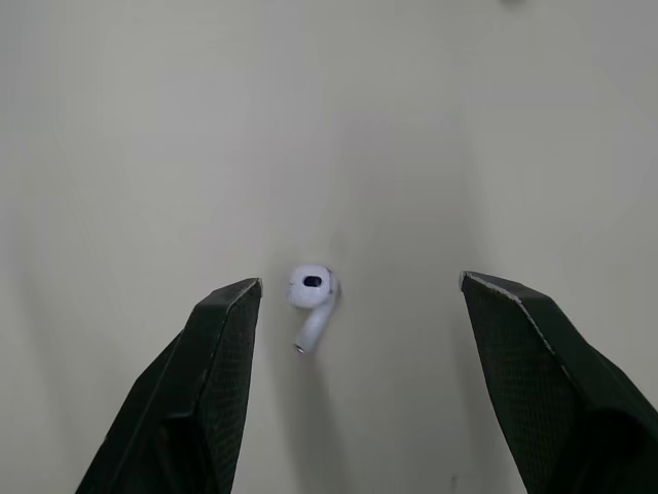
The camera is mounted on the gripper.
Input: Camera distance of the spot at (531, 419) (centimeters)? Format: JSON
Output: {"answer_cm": 6.9}
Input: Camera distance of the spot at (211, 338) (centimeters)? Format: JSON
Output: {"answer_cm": 7.1}
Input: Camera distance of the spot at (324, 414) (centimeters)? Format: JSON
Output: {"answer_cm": 14.0}
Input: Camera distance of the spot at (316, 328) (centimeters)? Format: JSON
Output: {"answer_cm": 13.8}
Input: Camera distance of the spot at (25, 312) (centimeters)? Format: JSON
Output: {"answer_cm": 13.7}
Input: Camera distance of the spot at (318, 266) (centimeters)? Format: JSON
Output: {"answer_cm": 13.5}
